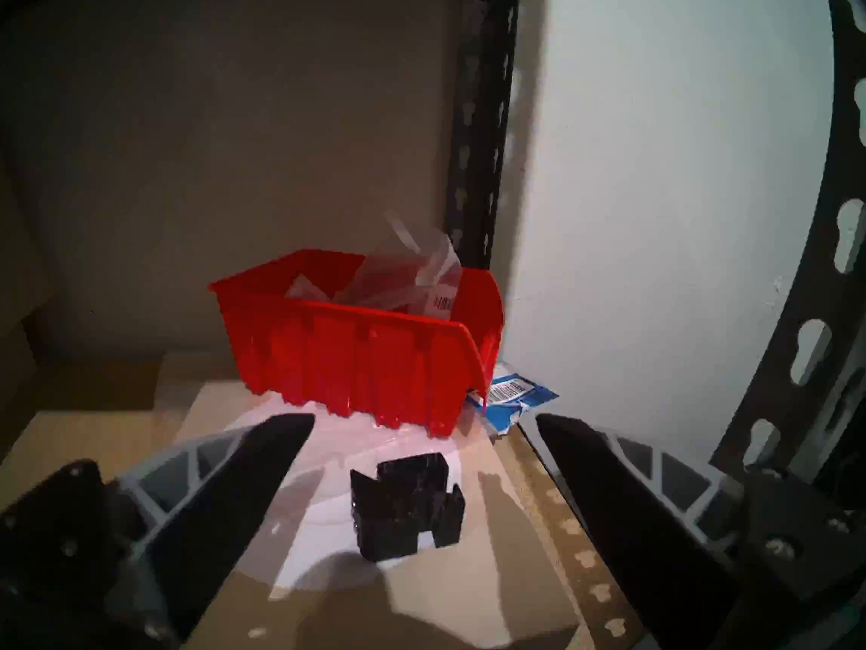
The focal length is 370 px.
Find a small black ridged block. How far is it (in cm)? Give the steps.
Pixel: (400, 503)
Endpoints: (353, 517), (462, 494)
Span in the image = √((462 - 353)² + (517 - 494)²) = 111 px
Actual span ≈ 4.3 cm
Distance from the camera = focal length · actual span / span in the image = 370 · 4.3 / 111 = 14.3 cm
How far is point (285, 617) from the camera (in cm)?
11.5
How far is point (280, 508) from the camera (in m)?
0.159
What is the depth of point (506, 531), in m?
0.158
